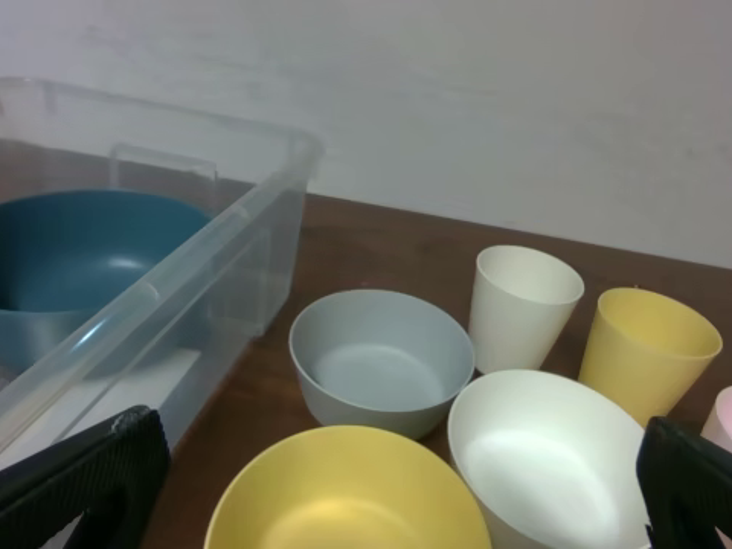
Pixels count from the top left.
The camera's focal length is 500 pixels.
Query: If the goal is to get the yellow cup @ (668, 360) nearer the photo's vertical midline, should I tap its left or right side?
a. left
b. right
Result: b.
Query: To get the yellow cup closer to the gripper, should someone slide it right or left in the camera image?
a. right
b. left
Result: b.
